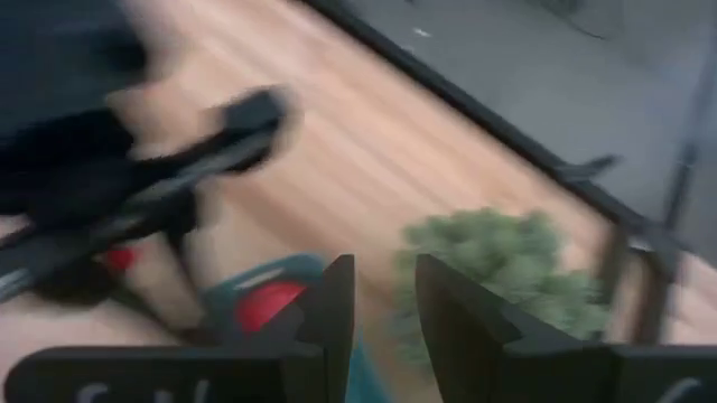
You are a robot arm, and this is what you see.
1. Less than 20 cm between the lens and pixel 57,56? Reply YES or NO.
YES
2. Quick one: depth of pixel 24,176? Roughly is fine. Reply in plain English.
The distance between the lens and pixel 24,176 is 12 cm.
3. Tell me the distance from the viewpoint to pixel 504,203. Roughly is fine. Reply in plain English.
Along the camera's viewing axis, pixel 504,203 is 41 cm out.
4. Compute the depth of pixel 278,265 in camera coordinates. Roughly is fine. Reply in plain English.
The distance from the camera to pixel 278,265 is 27 cm.
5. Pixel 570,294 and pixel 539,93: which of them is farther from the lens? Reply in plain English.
Comparing pixel 539,93 and pixel 570,294, the more distant object is pixel 539,93.
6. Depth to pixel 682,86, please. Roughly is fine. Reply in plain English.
Pixel 682,86 sits 214 cm from the camera.
